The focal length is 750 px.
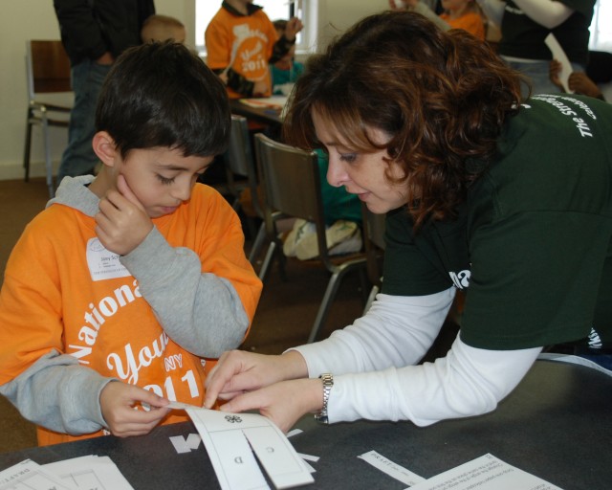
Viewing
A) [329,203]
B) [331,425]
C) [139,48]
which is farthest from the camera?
[329,203]

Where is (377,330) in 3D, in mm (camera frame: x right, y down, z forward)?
(121, 145, 1275)

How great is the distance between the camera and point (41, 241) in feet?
3.90

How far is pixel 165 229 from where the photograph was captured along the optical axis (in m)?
1.33

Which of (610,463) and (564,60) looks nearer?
(610,463)

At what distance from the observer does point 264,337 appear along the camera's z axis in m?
3.09

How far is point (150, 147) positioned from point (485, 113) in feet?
1.75

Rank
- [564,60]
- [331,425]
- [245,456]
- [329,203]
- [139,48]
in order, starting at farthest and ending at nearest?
[564,60] → [329,203] → [139,48] → [331,425] → [245,456]

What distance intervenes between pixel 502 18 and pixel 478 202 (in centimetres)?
299

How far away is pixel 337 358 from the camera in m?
1.22

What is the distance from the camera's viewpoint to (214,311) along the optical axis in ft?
4.10

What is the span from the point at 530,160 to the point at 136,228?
0.59 meters

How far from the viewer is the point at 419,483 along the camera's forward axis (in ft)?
2.97

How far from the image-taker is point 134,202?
4.03 ft

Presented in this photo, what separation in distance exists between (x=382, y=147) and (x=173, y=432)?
479 millimetres

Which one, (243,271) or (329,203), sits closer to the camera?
(243,271)

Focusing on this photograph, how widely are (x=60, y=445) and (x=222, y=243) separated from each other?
498mm

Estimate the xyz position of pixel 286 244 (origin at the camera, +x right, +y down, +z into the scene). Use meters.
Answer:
(-0.08, 0.00, 2.88)

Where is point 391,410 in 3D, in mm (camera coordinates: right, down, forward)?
(117, 226, 1027)

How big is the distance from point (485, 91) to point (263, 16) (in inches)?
149

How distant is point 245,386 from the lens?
1.15 meters

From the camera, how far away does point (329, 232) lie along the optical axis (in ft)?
8.95

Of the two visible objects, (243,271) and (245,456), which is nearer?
(245,456)
